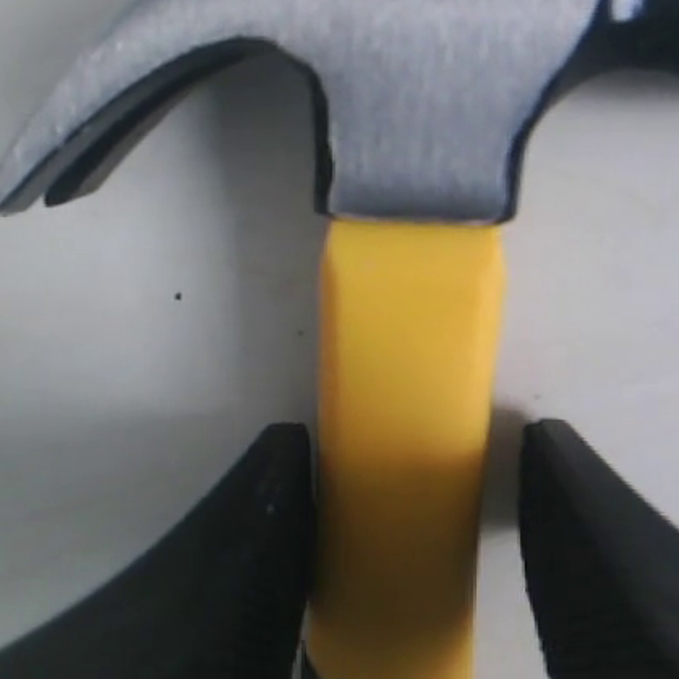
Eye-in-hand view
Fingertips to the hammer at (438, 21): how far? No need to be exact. 7 centimetres
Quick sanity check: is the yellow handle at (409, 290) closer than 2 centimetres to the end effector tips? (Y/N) N
